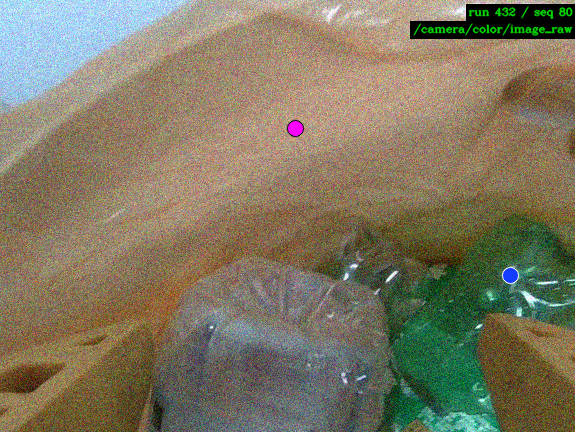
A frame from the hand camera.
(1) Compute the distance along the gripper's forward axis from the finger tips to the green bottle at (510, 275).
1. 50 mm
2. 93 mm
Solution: 1.
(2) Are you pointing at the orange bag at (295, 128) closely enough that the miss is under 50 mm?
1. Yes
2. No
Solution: 1.
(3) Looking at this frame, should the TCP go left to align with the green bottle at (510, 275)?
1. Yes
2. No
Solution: 2.
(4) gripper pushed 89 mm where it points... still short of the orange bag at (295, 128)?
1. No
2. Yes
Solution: 1.
